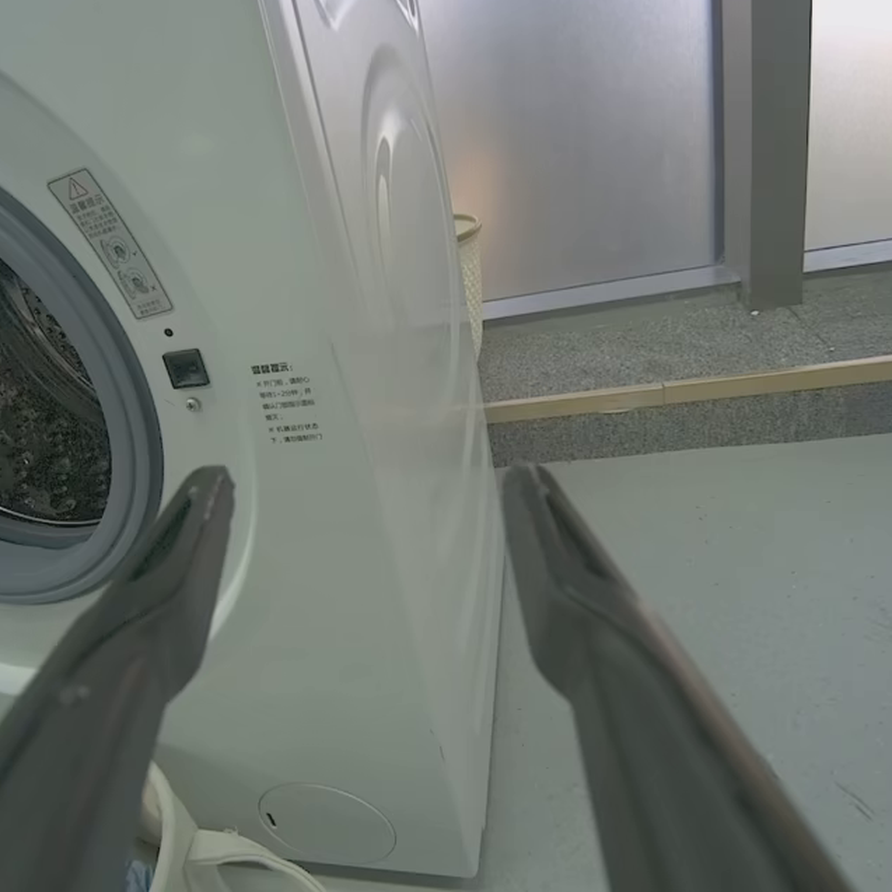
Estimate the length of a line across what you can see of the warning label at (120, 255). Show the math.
Real size: about 7.9 cm
Opposite edges: (67, 175), (159, 314)
Size in pixels = sqrt((159 - 67)^2 + (314 - 175)^2) = 167 px
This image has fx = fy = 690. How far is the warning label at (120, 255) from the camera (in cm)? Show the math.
Distance = focal length * real size / size in pixels = 690 * 7.9 / 167 = 32.6 cm
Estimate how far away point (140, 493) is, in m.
0.410
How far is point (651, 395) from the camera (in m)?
0.898
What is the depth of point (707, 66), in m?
0.991
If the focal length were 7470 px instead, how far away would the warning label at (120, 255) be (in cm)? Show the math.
Distance = focal length * real size / size in pixels = 7470 * 7.9 / 167 = 353.4 cm
